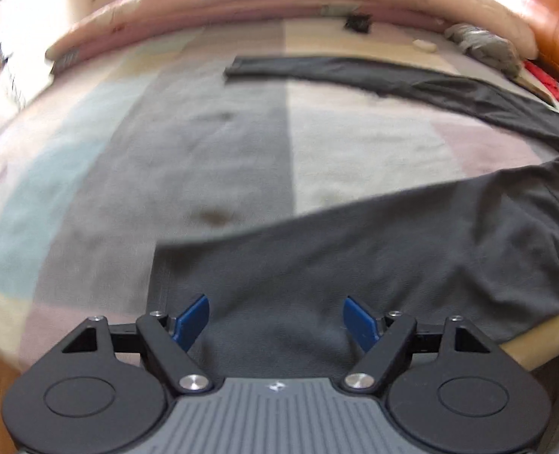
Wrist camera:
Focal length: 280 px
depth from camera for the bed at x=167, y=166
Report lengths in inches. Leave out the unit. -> 10.1
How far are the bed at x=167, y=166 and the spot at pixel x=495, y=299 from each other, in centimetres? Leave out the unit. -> 30.1
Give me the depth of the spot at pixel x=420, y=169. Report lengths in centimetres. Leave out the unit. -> 23.5
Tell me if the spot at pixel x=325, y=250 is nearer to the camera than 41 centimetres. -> yep
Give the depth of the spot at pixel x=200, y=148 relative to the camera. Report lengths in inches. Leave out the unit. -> 10.5
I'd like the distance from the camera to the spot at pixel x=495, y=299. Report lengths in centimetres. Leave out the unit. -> 15.1
